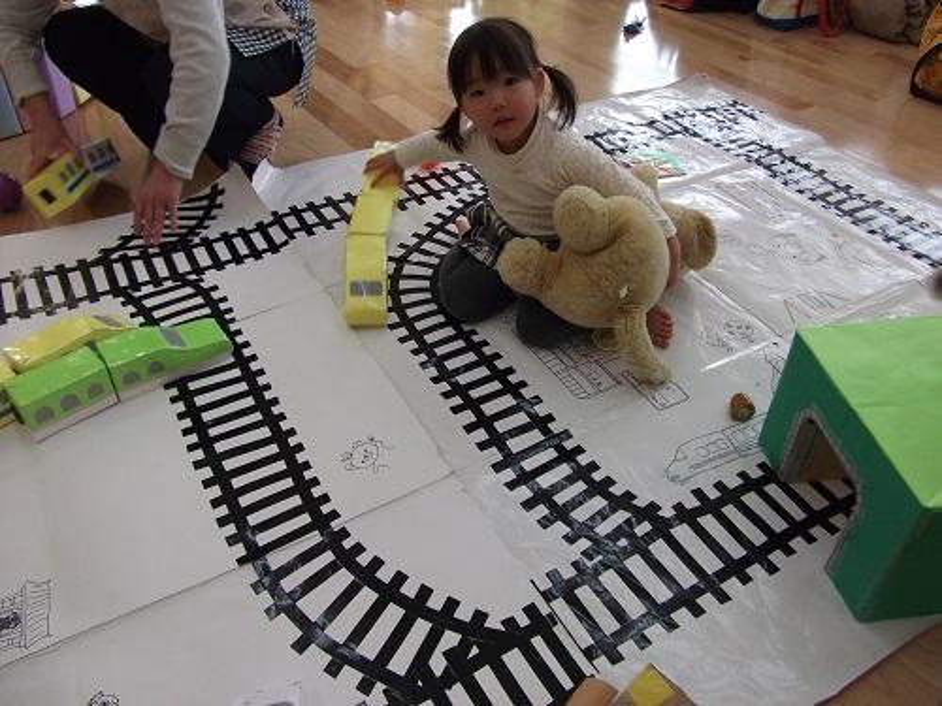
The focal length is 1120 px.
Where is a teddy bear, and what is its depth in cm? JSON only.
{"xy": [609, 266], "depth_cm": 159.3}
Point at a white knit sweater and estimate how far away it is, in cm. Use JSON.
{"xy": [535, 174], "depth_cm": 167.0}
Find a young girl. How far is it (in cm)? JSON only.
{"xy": [513, 176], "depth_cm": 169.0}
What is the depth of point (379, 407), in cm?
161.4
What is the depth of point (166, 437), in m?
1.565
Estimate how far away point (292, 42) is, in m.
2.060
